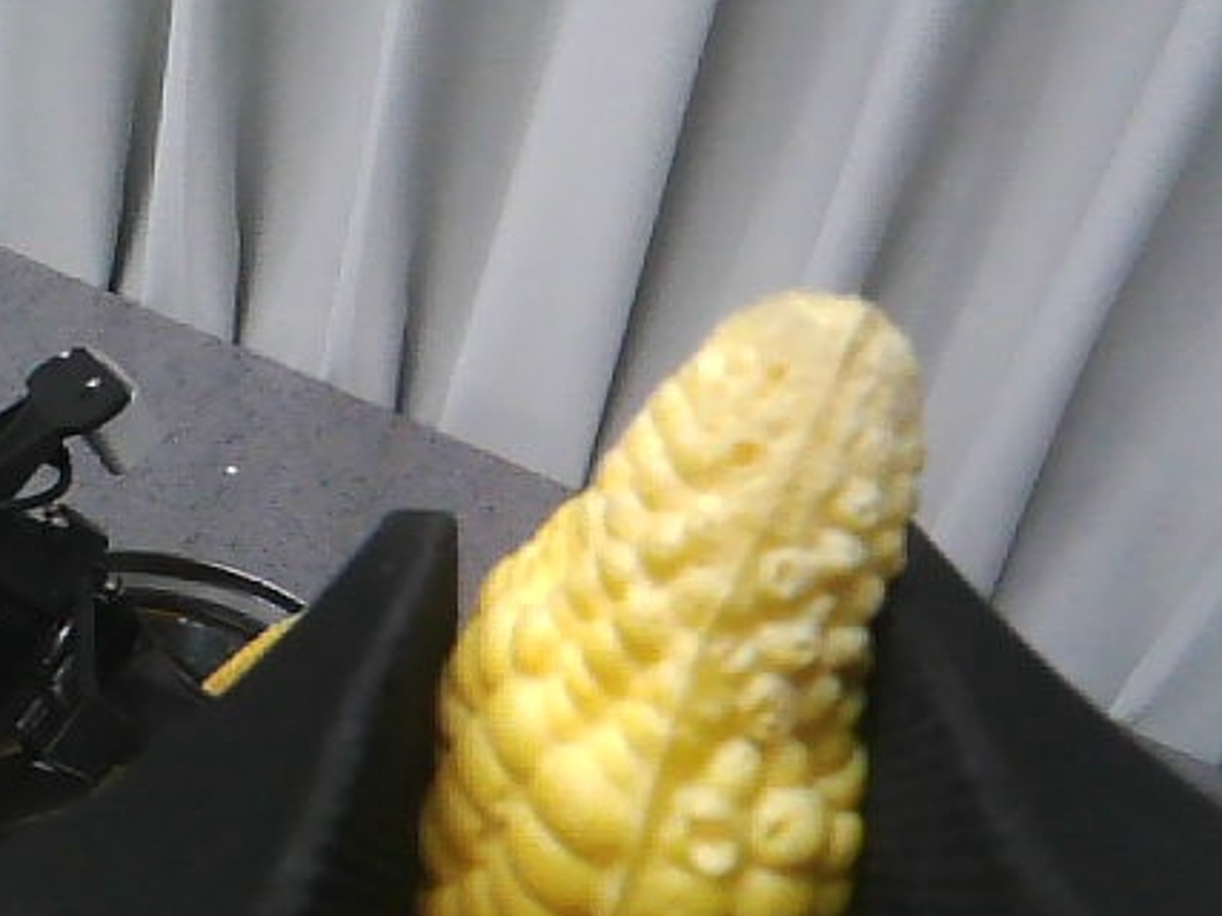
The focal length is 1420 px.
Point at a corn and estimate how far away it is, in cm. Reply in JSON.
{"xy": [642, 822], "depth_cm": 8.9}
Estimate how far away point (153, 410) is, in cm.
86.0
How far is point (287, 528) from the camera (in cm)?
80.7
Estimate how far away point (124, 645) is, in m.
0.49
